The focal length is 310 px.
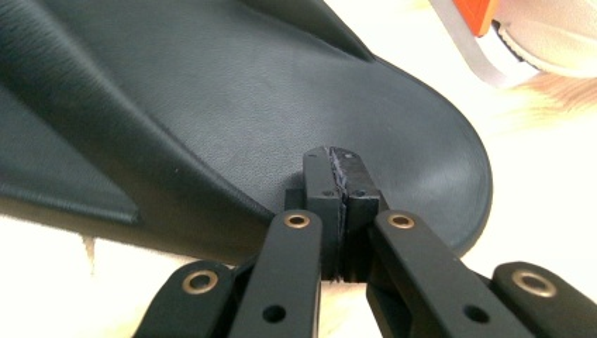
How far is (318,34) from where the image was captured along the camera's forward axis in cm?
15.7

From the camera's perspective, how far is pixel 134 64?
0.382 feet

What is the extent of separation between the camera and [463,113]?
0.167 m

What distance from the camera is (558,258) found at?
0.156 meters

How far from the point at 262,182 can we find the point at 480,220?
10.0cm

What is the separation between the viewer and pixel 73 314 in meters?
0.103

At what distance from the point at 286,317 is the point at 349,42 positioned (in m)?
0.142

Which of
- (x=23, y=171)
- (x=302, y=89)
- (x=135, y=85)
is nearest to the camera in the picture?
(x=23, y=171)

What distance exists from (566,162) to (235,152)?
0.617 feet

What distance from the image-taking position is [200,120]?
4.76 inches

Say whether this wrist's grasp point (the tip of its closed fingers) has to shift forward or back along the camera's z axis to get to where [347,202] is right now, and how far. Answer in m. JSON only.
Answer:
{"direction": "back", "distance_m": 0.028}

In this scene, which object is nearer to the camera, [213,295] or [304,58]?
[213,295]

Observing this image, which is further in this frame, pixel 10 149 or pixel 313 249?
pixel 10 149

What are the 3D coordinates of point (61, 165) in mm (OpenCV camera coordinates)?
(-75, -1, 96)

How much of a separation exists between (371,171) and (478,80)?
0.327 feet

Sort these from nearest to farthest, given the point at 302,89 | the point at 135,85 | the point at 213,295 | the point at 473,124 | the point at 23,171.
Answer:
the point at 213,295, the point at 23,171, the point at 135,85, the point at 302,89, the point at 473,124

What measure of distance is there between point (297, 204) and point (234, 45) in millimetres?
88

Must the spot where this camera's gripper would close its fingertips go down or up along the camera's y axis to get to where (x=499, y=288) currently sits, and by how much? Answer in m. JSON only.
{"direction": "down", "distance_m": 0.021}

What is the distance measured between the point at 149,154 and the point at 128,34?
0.194 feet

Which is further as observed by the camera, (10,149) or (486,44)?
(486,44)

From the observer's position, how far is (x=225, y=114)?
12.7cm

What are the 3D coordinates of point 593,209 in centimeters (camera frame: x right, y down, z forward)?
(16.6, 2.2, 17.1)

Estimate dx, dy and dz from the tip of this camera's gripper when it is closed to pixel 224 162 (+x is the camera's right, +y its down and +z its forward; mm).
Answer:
(-38, -4, 5)

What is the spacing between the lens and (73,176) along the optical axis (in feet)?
0.314

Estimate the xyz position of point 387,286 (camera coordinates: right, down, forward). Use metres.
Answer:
(0.022, 0.028, 0.074)

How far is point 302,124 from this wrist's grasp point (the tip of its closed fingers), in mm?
34

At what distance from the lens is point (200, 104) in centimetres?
12.4
